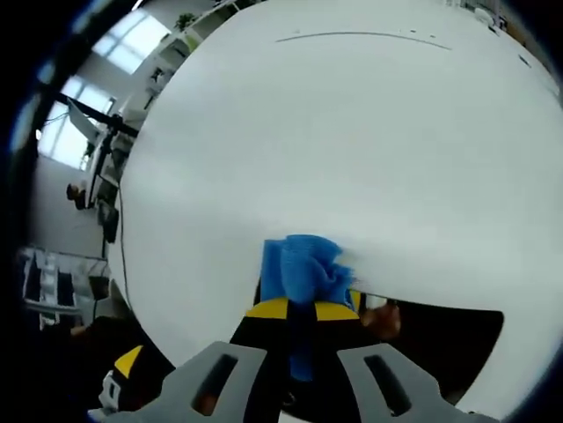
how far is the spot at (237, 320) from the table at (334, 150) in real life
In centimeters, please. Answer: 18.0 cm.
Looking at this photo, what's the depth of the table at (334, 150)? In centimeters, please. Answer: 14.8 cm.
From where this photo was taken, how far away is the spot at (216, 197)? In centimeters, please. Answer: 18.6 cm.
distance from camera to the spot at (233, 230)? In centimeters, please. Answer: 17.0 cm.
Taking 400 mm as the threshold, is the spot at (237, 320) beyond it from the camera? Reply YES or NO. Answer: NO.
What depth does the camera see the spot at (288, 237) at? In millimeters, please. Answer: 115 mm.
